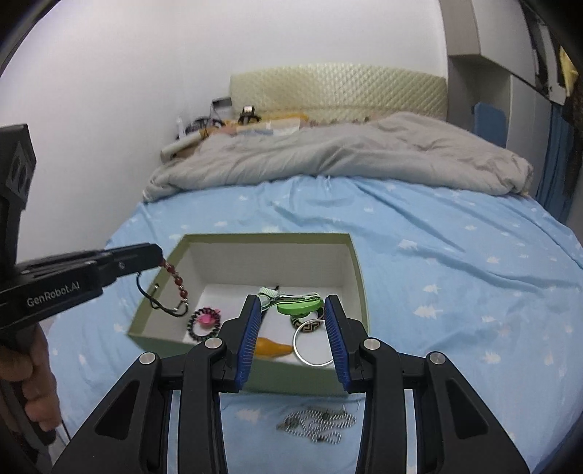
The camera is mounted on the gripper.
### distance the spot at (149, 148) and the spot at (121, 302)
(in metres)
Around 1.279m.

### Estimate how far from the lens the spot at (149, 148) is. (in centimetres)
Around 118.7cm.

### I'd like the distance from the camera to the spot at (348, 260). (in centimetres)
Around 28.1cm.

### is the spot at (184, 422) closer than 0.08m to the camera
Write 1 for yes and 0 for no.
1

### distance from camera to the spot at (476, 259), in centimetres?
Around 33.3cm.

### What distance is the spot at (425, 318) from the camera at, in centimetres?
Around 26.9cm.

